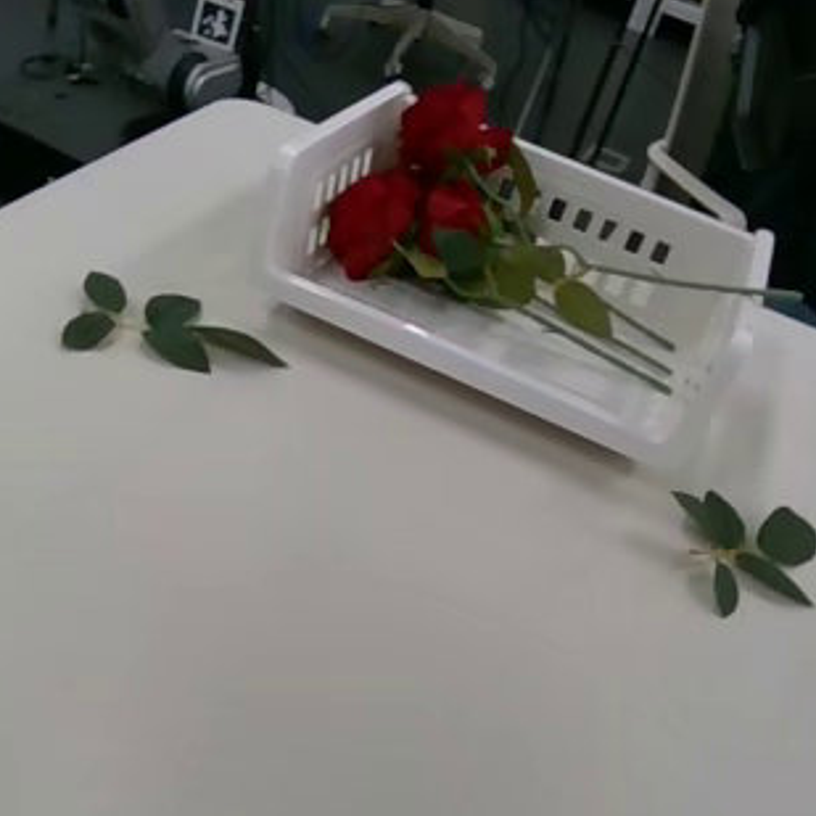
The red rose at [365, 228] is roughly 56 millimetres across.
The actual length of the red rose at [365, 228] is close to 85 millimetres.
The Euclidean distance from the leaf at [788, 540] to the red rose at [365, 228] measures 402 millimetres.
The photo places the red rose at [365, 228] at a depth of 831 millimetres.
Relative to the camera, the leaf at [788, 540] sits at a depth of 745 millimetres.
